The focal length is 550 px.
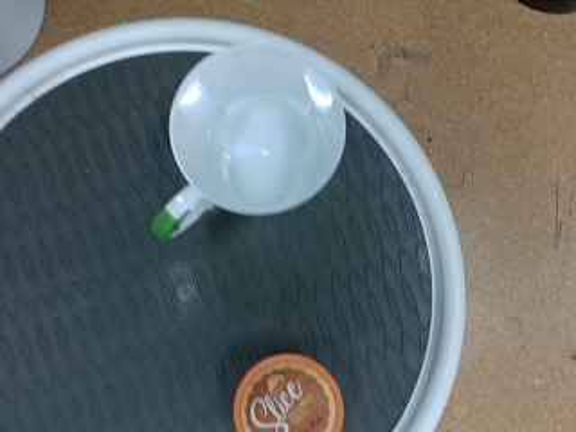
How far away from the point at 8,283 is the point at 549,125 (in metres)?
0.443

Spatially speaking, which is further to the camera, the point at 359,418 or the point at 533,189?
the point at 533,189

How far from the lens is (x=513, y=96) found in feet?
1.624

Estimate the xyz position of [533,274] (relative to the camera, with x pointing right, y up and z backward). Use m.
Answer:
(0.206, -0.051, -0.482)

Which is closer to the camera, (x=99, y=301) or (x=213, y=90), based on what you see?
(x=213, y=90)

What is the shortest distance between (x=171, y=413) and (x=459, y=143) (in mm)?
332

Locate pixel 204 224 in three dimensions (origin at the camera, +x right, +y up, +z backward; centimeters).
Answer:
(-5.2, -0.5, -30.7)

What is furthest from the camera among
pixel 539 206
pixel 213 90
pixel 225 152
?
pixel 539 206

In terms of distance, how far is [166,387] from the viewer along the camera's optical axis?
0.300m

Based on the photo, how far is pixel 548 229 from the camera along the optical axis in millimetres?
486

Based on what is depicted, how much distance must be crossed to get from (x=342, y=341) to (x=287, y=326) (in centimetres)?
3.2

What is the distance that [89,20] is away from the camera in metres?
0.489

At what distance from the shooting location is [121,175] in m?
0.308

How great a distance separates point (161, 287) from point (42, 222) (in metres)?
0.074

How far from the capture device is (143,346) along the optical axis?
301mm

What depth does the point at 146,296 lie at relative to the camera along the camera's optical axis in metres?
0.303

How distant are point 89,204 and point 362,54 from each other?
0.952ft

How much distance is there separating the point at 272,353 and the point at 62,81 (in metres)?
0.190

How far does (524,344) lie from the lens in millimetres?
478

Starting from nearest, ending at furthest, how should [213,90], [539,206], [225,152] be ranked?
[213,90] < [225,152] < [539,206]

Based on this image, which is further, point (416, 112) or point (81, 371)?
point (416, 112)

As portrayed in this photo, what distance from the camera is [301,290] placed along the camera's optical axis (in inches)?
11.99

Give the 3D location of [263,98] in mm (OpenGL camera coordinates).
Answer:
(-17, 61, -286)
